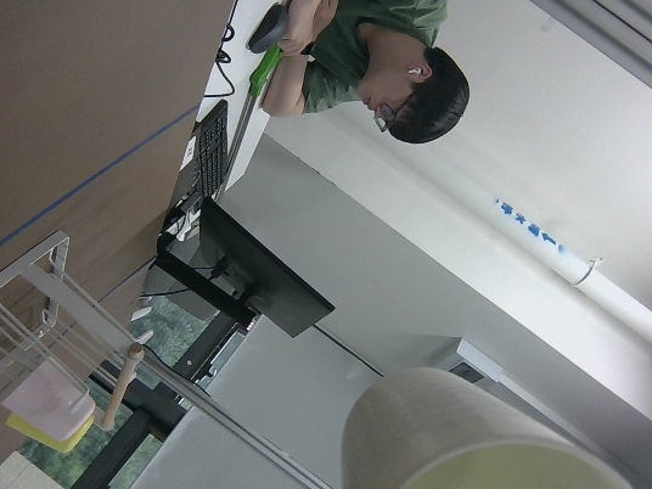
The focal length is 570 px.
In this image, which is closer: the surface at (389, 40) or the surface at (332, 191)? surface at (389, 40)
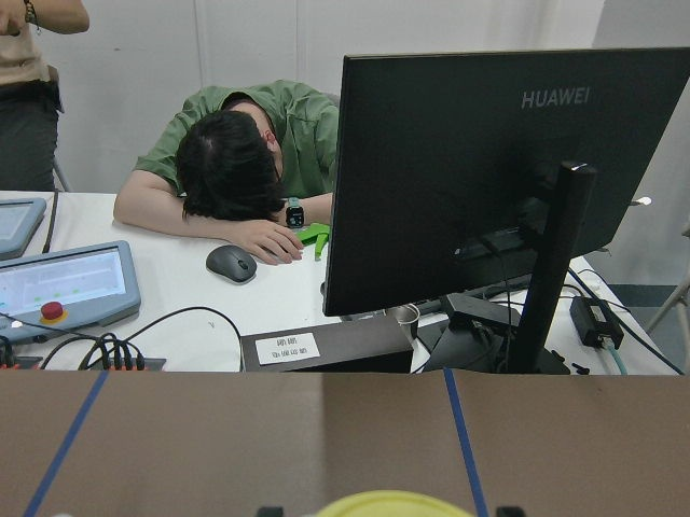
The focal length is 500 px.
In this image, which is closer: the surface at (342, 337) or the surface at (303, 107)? surface at (342, 337)
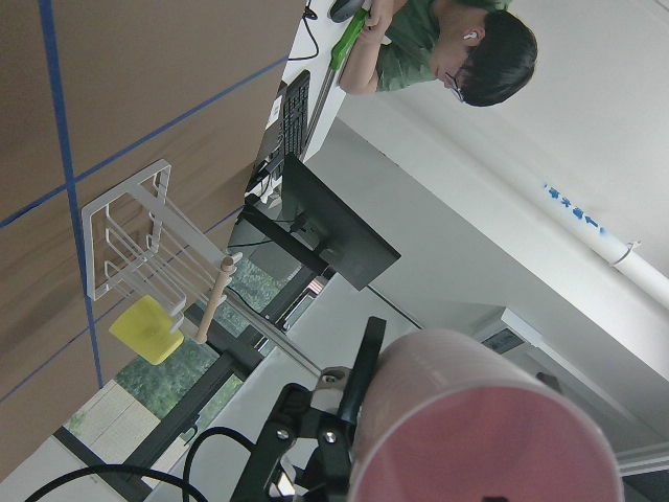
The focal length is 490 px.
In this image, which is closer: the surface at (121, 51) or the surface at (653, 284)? surface at (121, 51)
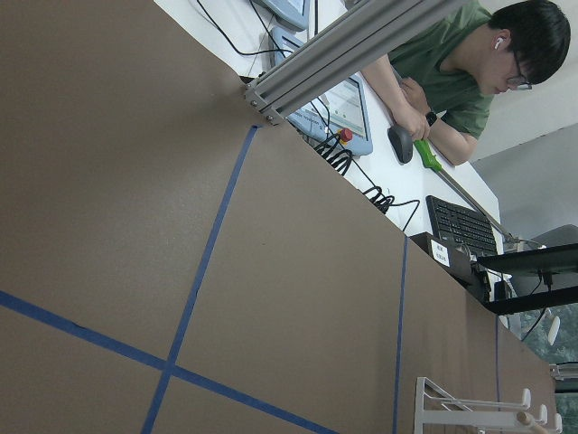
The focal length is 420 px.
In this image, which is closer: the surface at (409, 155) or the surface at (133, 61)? surface at (133, 61)
